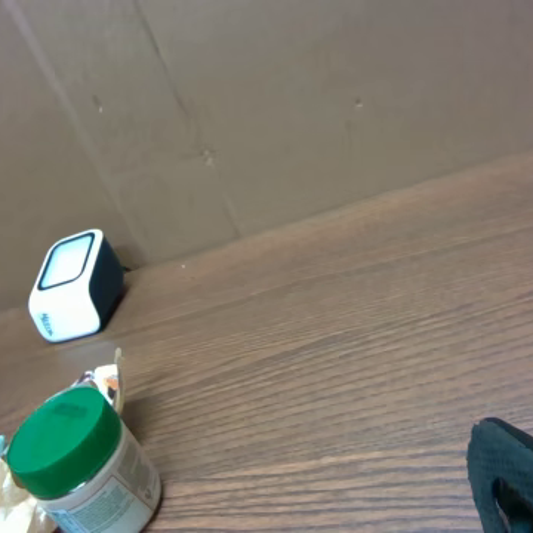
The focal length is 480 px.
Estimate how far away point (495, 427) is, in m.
0.088
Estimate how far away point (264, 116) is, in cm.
57.3
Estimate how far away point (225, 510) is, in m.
0.296
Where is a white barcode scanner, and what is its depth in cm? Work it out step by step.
Location: (77, 287)
Edge pixels: (28, 302), (122, 271)
Size in pixels = sqrt((122 - 28)^2 + (302 - 271)^2) = 99 px
True size: about 12.3 cm
Depth = focal length * true size / size in pixels = 480 * 12.3 / 99 = 59.6 cm
